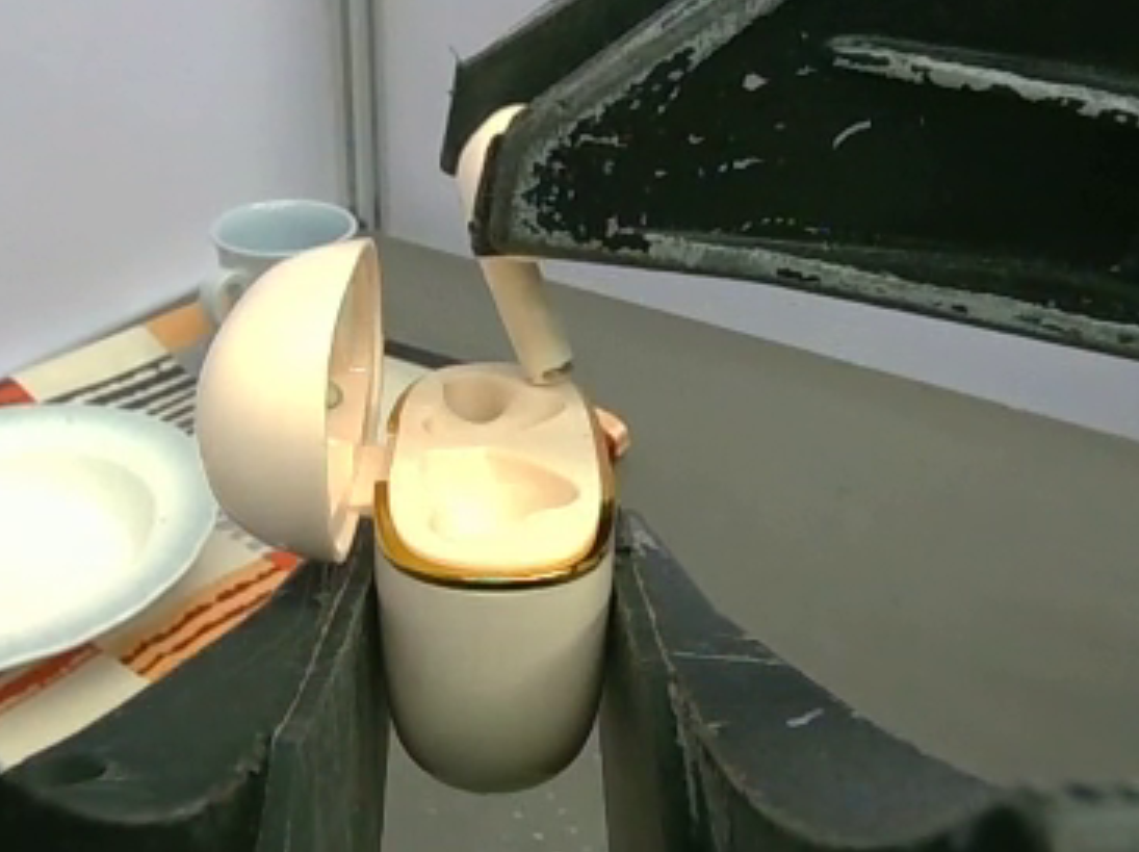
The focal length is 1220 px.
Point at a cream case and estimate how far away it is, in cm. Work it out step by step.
Pixel: (488, 479)
Edges: (321, 252), (542, 779)
Size in the image = √((542 - 321)² + (779 - 252)²) = 571 px
Actual size ≈ 5.4 cm
Depth = focal length × actual size / size in the image = 1220 × 5.4 / 571 = 11.5 cm
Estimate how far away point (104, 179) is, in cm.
82.0
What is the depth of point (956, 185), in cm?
12.7
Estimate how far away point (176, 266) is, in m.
0.897
